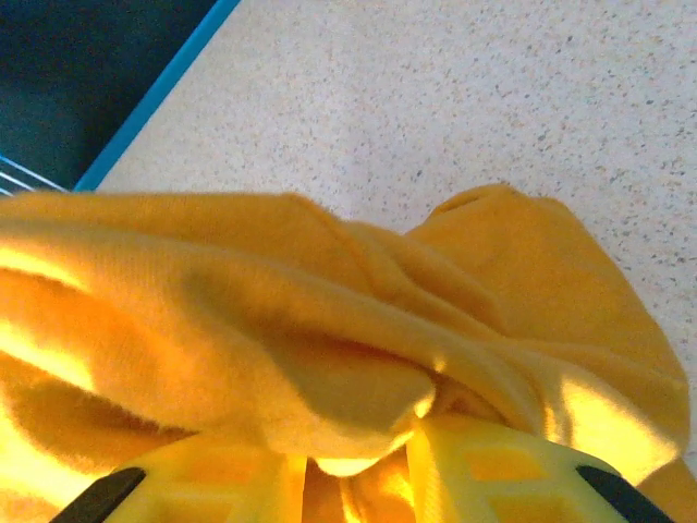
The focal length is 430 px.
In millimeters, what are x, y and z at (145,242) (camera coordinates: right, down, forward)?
(-36, -4, 75)

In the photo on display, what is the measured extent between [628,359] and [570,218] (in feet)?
0.27

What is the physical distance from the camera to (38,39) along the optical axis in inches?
19.15

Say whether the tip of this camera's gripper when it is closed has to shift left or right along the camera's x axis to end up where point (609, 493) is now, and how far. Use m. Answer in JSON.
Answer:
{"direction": "right", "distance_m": 0.034}

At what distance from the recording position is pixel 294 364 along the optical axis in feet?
0.25

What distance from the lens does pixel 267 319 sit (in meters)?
0.08

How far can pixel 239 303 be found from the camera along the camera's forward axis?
0.252 ft

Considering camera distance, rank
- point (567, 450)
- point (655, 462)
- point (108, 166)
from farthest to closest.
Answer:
point (108, 166) → point (655, 462) → point (567, 450)

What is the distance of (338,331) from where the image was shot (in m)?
0.08

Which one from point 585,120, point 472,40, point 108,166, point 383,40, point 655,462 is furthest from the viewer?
point 108,166

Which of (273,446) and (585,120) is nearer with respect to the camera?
(273,446)

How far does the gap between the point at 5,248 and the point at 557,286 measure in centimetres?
21.8

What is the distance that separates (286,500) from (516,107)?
0.30 m

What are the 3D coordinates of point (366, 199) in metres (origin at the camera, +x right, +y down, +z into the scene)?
(0.013, -0.051, 0.331)

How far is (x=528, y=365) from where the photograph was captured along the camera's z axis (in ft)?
0.38

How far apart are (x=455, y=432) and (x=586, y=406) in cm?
7.8

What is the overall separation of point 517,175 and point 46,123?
0.56 m

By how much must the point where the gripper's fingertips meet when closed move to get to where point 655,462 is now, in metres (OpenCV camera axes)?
(0.107, 0.035, 0.057)

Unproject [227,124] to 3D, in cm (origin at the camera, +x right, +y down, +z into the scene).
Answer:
(-13.2, -15.1, 45.6)

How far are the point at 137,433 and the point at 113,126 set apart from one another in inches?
24.02

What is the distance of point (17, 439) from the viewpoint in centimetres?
7.7

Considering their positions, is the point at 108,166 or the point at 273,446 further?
the point at 108,166

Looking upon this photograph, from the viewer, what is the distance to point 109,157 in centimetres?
56.2

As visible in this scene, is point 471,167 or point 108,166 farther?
point 108,166

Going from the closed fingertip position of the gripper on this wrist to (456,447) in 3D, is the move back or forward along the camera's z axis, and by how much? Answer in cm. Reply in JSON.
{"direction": "back", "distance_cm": 2.3}

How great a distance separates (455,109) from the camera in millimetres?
325

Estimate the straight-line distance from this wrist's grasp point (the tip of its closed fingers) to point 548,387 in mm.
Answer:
60
